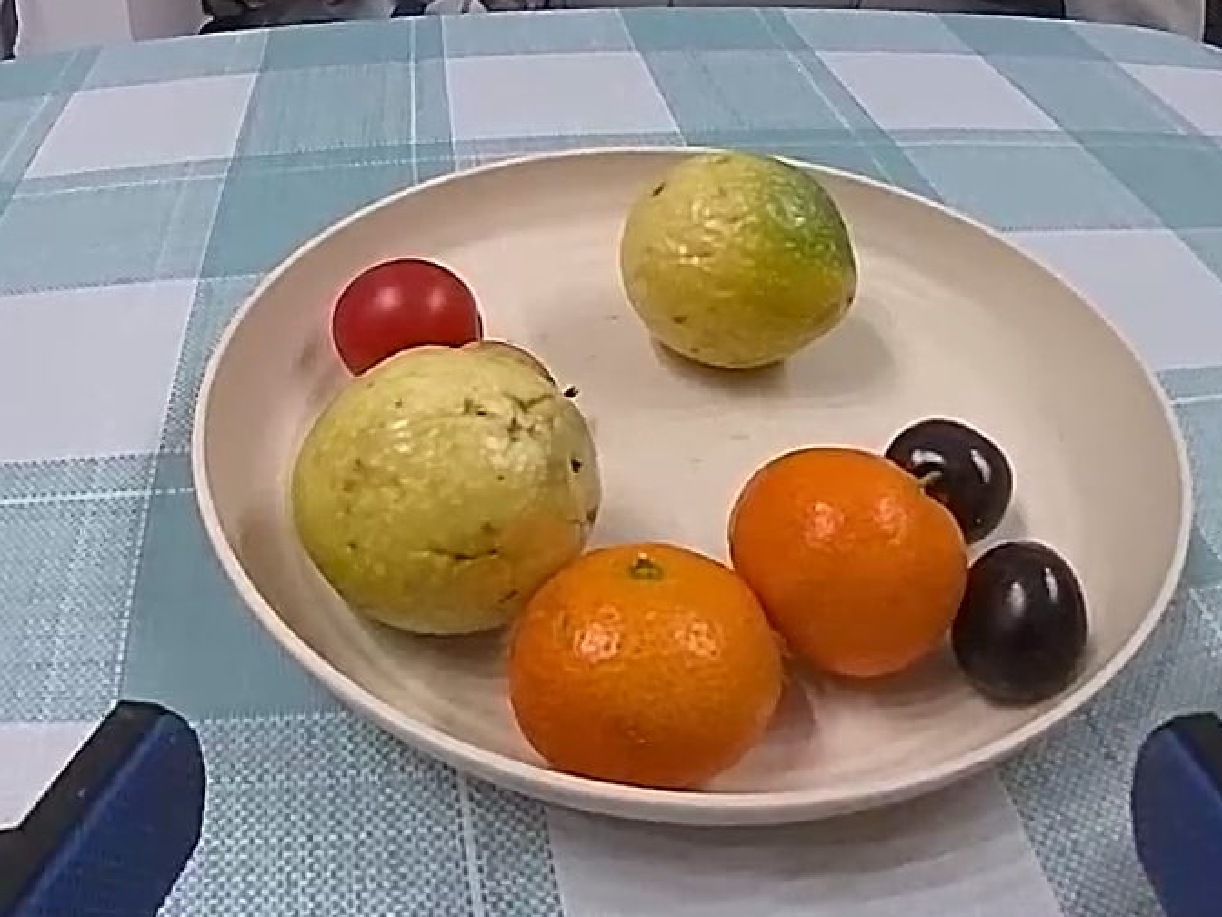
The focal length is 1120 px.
**If a text caption were centered exactly between the pale guava at (448,488) and the green-yellow citrus at (739,261), on which side of the caption would the pale guava at (448,488) be: left or right?**
left

**Which side of the red tomato at (408,315) is the green-yellow citrus at (739,261) on, right or left?**
right

**If this photo were rotated 180 degrees, which would then sit nearer the bottom edge, the pale guava at (448,488) or the green-yellow citrus at (739,261)?**
the green-yellow citrus

